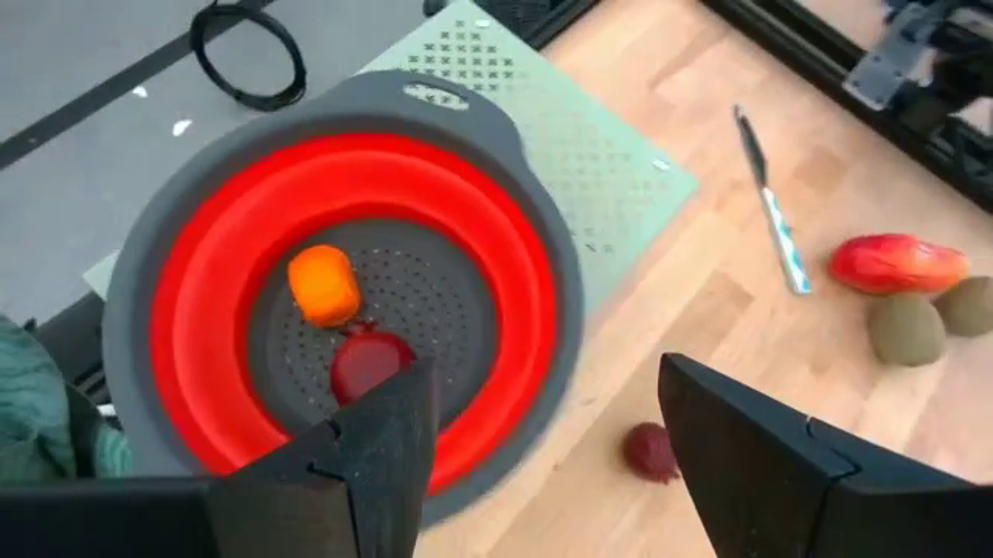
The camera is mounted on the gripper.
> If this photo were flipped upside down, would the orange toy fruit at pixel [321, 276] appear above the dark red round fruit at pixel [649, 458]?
no
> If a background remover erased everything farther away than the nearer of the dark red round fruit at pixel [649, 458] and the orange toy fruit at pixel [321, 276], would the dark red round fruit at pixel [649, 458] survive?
no
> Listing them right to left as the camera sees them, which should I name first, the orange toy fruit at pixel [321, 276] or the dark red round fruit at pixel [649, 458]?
the dark red round fruit
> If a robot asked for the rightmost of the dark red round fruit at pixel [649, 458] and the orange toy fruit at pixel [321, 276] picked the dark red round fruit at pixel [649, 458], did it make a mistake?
no
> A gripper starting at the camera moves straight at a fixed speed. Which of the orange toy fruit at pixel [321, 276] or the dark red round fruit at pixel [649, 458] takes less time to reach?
the orange toy fruit
